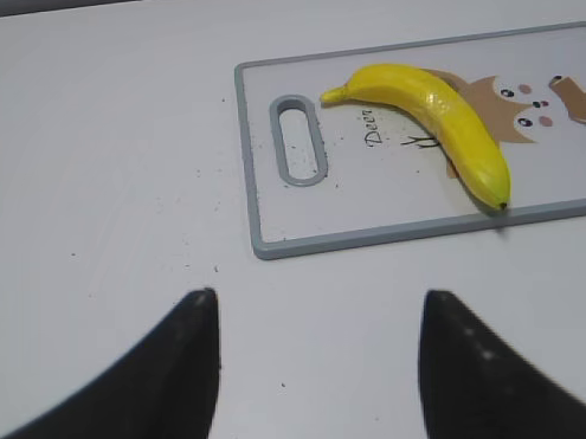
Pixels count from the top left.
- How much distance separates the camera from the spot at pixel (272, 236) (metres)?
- 0.44 metres.
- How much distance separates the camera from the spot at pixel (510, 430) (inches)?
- 3 inches.
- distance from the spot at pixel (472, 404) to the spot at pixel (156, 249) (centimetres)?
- 37 centimetres.
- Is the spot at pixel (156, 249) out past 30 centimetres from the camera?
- Yes.
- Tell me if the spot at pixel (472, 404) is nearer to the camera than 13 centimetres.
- Yes.
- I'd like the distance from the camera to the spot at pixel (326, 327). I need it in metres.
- 0.39 metres.
